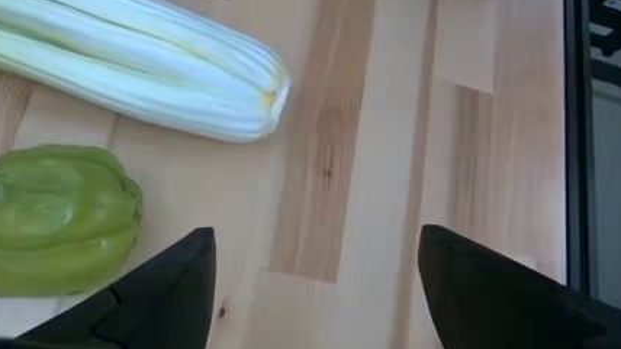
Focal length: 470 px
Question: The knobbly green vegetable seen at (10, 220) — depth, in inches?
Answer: About 6.5 in.

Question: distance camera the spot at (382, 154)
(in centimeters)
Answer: 28.2 cm or so.

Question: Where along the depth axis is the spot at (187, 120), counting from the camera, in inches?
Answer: 9.0 in.

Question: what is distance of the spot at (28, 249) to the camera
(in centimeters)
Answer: Roughly 17.0 cm.

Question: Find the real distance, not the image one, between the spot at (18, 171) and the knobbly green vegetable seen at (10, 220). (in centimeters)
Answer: Around 2.0 cm.

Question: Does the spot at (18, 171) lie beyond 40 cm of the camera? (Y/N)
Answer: N.

